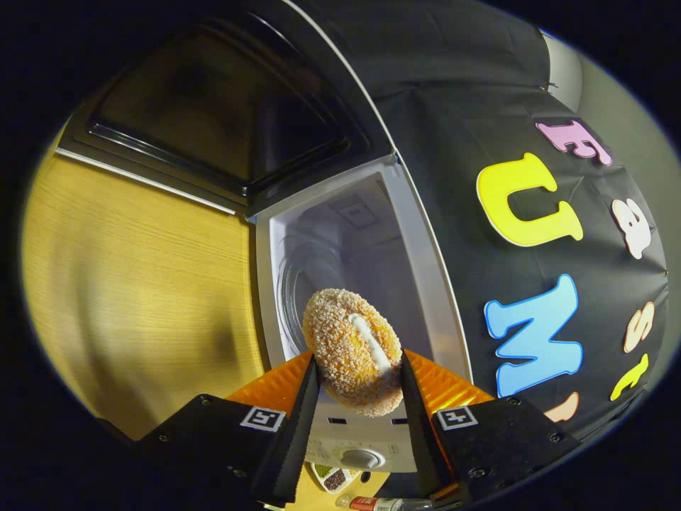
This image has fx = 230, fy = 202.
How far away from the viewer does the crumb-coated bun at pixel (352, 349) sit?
About 11.7 cm.

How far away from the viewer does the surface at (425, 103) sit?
About 54.2 cm.

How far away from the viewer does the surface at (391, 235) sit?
About 45.8 cm.

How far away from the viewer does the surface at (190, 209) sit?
About 24.1 cm.

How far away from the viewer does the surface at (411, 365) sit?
About 11.2 cm.

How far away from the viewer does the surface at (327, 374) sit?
About 11.5 cm.

